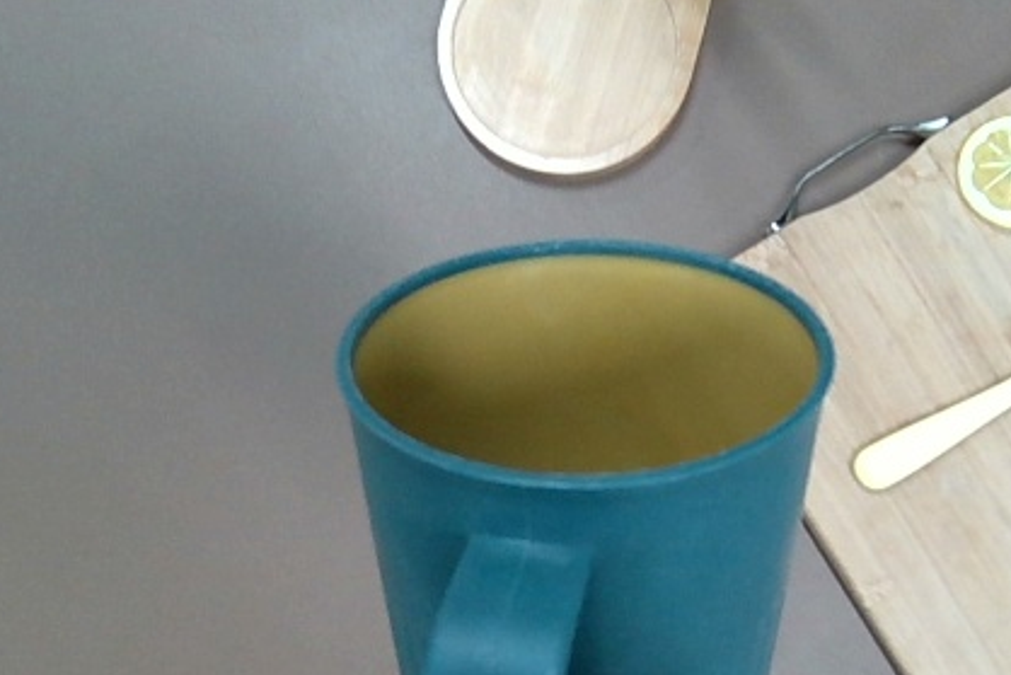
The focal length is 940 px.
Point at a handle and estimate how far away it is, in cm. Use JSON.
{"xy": [497, 666], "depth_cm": 11.8}
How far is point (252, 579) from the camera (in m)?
0.501
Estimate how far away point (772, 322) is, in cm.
17.2
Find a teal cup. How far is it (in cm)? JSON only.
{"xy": [581, 414], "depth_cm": 20.2}
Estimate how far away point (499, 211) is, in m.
0.504
